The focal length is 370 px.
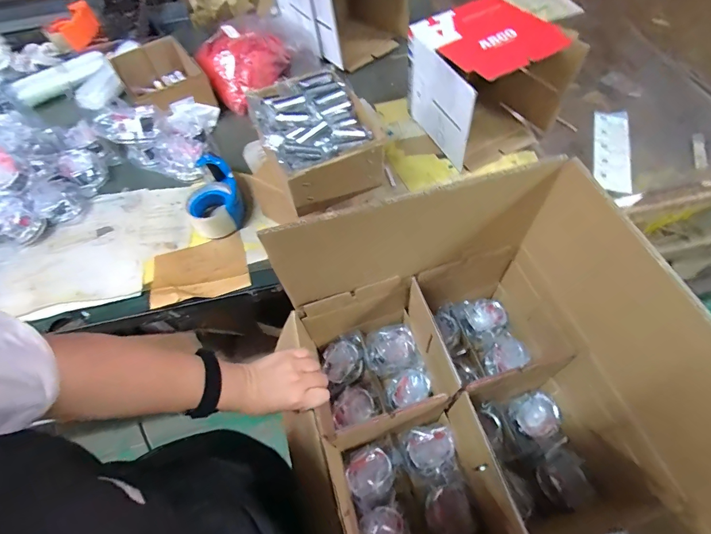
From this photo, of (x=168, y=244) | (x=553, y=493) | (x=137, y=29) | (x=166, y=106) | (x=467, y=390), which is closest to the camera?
(x=467, y=390)

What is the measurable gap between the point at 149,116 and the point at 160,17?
0.657 metres

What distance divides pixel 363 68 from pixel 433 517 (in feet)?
2.930

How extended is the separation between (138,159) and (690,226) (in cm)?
120.3

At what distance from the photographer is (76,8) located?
0.957 m

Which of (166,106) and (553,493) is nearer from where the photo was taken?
(553,493)

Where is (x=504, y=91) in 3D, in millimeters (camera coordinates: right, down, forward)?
(304, -357, 744)

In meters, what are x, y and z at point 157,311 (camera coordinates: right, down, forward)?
(-0.313, 0.070, 0.578)

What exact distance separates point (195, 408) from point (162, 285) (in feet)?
0.888

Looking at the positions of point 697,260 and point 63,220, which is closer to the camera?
point 63,220

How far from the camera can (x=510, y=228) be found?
1.714ft

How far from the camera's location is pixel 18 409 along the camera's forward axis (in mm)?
249

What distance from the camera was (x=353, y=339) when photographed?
0.657 m

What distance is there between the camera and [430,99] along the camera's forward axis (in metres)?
0.651

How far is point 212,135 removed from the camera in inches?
30.62

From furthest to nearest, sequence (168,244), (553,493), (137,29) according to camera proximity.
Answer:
(137,29) > (168,244) > (553,493)

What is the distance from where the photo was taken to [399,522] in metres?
0.514

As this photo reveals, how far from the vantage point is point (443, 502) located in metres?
0.533

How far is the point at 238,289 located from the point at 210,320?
26.1cm

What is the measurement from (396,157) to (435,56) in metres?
0.184

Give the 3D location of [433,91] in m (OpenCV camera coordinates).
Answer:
(0.135, -0.303, 0.634)

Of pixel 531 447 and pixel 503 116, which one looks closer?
pixel 531 447

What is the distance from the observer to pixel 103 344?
336 millimetres
